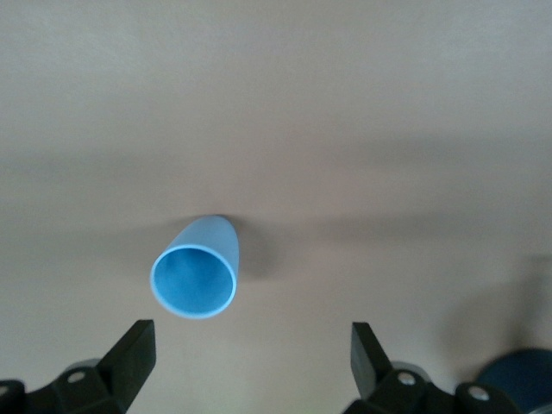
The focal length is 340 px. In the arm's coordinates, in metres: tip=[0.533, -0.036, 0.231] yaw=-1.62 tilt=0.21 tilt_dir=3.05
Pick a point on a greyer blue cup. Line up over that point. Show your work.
Greyer blue cup: at (194, 275)
Spot straight below the gripper: (268, 194)
Error right in the image ≈ -0.081 m
Error up in the image ≈ -0.078 m
Image right, in the arm's axes = (cos(yaw), sin(yaw)) = (cos(-1.62), sin(-1.62)) = (-0.049, -0.999)
Image up, in the arm's axes = (-sin(yaw), cos(yaw)) = (0.999, -0.049)
Move = error right * image right + error up * image up = -0.081 * (-0.049, -0.999) + (-0.078) * (0.999, -0.049) = (-0.074, 0.085) m
Target = tip + move = (0.533, -0.036) + (-0.074, 0.085) = (0.459, 0.049) m
Length of the move = sqrt((-0.074)^2 + 0.085^2) = 0.113 m
Lined up already (within 0.02 m)? 0.113 >= 0.02, so no
